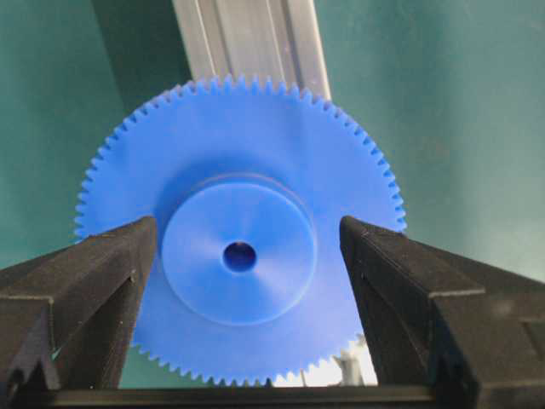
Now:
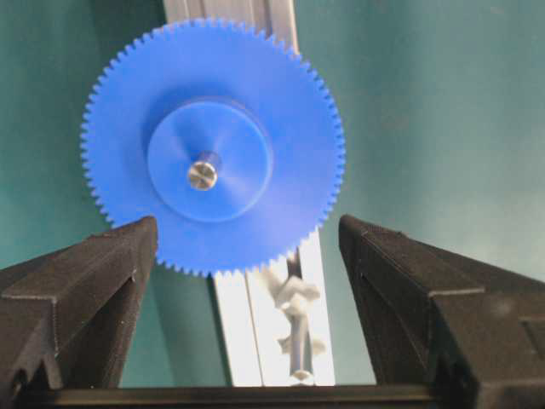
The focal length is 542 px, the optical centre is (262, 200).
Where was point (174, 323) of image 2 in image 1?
hidden
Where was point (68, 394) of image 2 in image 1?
on the gripper
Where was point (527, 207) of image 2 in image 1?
out of view
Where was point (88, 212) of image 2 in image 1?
hidden
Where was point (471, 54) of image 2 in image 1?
[513, 73]
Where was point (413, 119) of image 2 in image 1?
[455, 147]
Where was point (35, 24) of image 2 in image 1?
[52, 83]
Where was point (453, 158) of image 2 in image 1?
[501, 183]
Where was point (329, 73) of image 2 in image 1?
[361, 107]
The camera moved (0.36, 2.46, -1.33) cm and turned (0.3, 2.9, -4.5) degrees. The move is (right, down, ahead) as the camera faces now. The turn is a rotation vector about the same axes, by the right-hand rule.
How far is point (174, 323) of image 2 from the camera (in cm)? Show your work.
Match in image 1: hidden, so can't triangulate
Depth by eye ≈ 33.1 cm
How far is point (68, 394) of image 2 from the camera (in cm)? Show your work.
Match in image 1: it moves with the camera, so can't triangulate
Depth by eye ≈ 9.2 cm
